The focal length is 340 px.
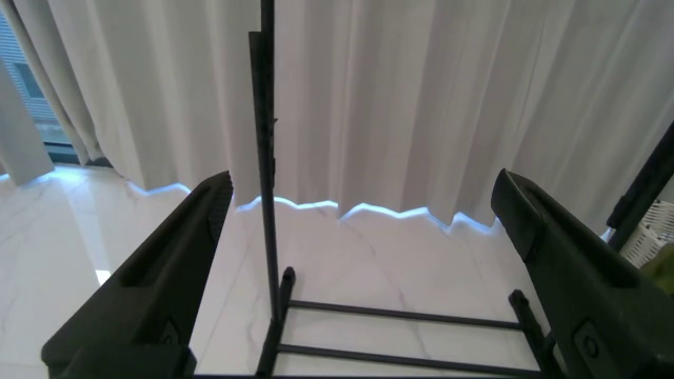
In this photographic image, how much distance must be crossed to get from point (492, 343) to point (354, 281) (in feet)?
1.41

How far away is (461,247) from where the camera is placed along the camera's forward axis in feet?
4.21

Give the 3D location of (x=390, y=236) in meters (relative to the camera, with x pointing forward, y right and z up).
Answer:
(1.311, 0.204, -0.172)

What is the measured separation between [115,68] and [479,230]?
148.8 centimetres

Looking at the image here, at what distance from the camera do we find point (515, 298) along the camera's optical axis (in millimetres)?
1062

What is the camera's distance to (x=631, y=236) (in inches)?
26.62

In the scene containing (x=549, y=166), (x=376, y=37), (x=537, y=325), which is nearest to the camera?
(x=537, y=325)

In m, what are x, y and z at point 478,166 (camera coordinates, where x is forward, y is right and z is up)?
(1.288, 0.535, 0.092)

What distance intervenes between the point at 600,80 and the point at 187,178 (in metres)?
1.55

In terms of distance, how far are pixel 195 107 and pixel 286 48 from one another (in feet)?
1.36

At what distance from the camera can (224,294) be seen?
3.364 feet

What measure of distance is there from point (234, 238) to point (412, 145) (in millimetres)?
734

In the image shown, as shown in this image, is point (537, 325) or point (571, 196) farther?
point (571, 196)

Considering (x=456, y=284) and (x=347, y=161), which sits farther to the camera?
(x=347, y=161)

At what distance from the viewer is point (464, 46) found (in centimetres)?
109.0

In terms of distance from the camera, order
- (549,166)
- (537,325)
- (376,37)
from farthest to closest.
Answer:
1. (549,166)
2. (376,37)
3. (537,325)

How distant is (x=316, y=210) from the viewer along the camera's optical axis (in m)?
1.41

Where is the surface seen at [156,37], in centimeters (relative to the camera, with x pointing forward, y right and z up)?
(115.2, -61.5, 52.6)

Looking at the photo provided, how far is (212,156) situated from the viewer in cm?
136.2

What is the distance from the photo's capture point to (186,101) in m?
1.25

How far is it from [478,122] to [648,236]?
649 mm

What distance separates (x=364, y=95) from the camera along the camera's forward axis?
118.9 centimetres
